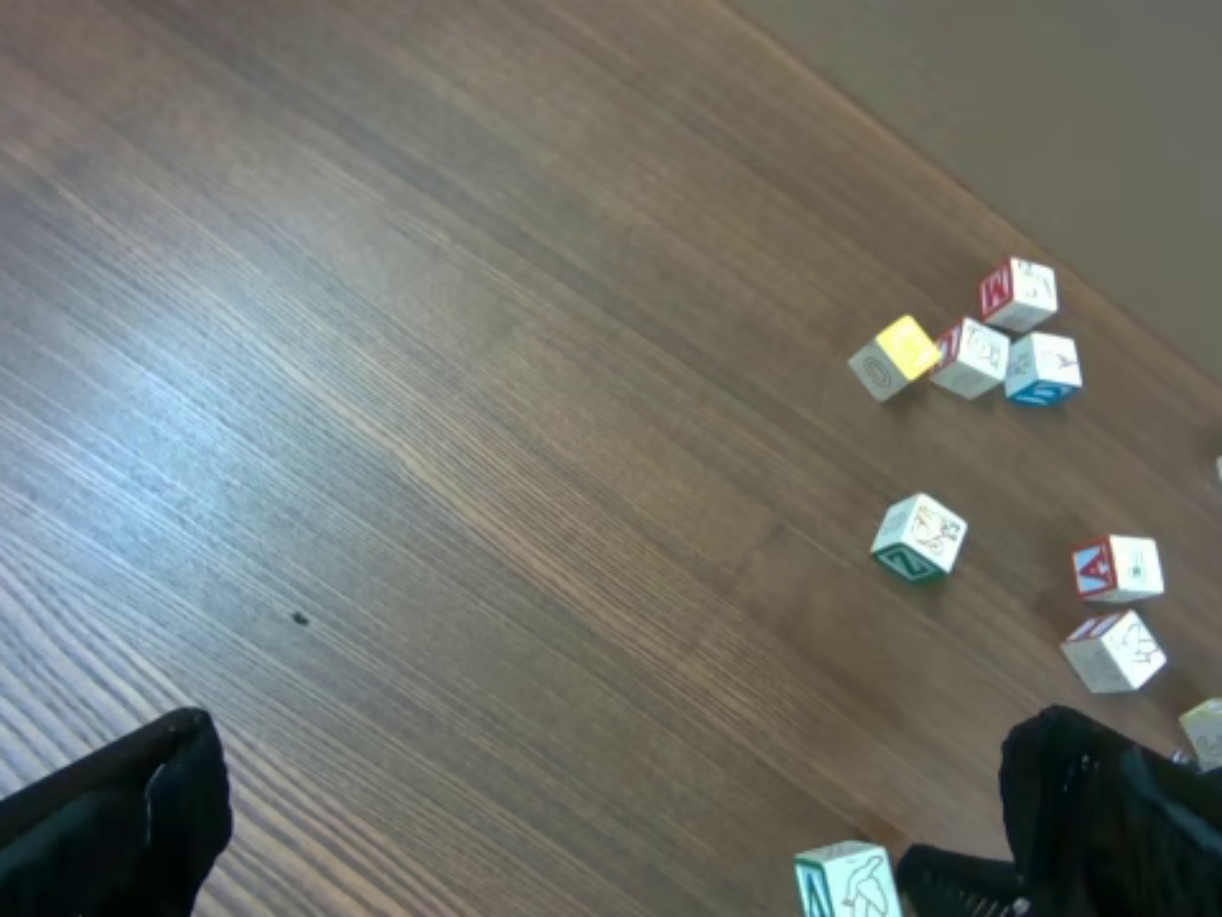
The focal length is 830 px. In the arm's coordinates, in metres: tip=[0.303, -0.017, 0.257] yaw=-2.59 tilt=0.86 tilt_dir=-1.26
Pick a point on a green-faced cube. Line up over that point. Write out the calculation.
Green-faced cube: at (925, 531)
Going straight down, the gripper lands at: (443, 774)
Gap right in the image ~ 0.220 m
Gap up in the image ~ 0.113 m
Image right, in the arm's axes = (cos(yaw), sin(yaw)) = (cos(-2.59), sin(-2.59)) = (-0.852, -0.524)
Image up, in the arm's axes = (-sin(yaw), cos(yaw)) = (0.524, -0.852)
Move = gap right * image right + gap up * image up = 0.220 * (-0.852, -0.524) + 0.113 * (0.524, -0.852) = (-0.128, -0.212) m
Target = tip + move = (0.303, -0.017) + (-0.128, -0.212) = (0.175, -0.229) m
Length of the move = sqrt((-0.128)**2 + (-0.212)**2) = 0.248 m
Already lined up (within 0.02 m)? 0.248 >= 0.02, so no
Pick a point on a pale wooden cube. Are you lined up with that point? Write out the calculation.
Pale wooden cube: at (1113, 650)
Going straight down, the gripper lands at: (443, 774)
Gap right in the image ~ 0.324 m
Gap up in the image ~ 0.060 m
Image right, in the arm's axes = (cos(yaw), sin(yaw)) = (cos(-2.59), sin(-2.59)) = (-0.852, -0.524)
Image up, in the arm's axes = (-sin(yaw), cos(yaw)) = (0.524, -0.852)
Move = gap right * image right + gap up * image up = 0.324 * (-0.852, -0.524) + 0.060 * (0.524, -0.852) = (-0.245, -0.221) m
Target = tip + move = (0.303, -0.017) + (-0.245, -0.221) = (0.058, -0.238) m
Length of the move = sqrt((-0.245)**2 + (-0.221)**2) = 0.330 m
Lined up (within 0.02 m)? 0.330 >= 0.02, so no
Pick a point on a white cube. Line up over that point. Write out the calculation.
White cube: at (846, 874)
Going straight down, the gripper lands at: (443, 774)
Gap right in the image ~ 0.163 m
Gap up in the image ~ -0.038 m
Image right, in the arm's axes = (cos(yaw), sin(yaw)) = (cos(-2.59), sin(-2.59)) = (-0.852, -0.524)
Image up, in the arm's axes = (-sin(yaw), cos(yaw)) = (0.524, -0.852)
Move = gap right * image right + gap up * image up = 0.163 * (-0.852, -0.524) + (-0.038) * (0.524, -0.852) = (-0.159, -0.053) m
Target = tip + move = (0.303, -0.017) + (-0.159, -0.053) = (0.144, -0.070) m
Length of the move = sqrt((-0.159)**2 + (-0.053)**2) = 0.168 m
Already lined up (within 0.02 m)? 0.168 >= 0.02, so no
